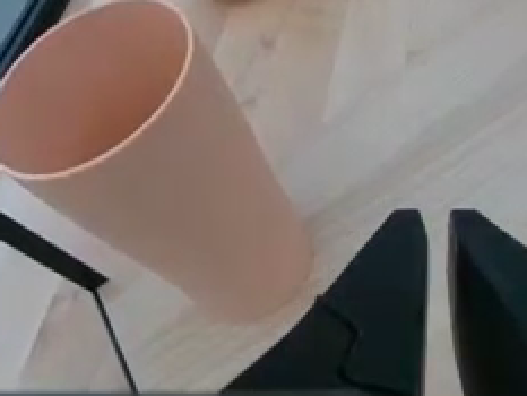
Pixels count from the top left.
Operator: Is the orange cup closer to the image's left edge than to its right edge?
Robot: yes
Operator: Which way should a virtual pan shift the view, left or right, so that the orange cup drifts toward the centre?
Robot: left
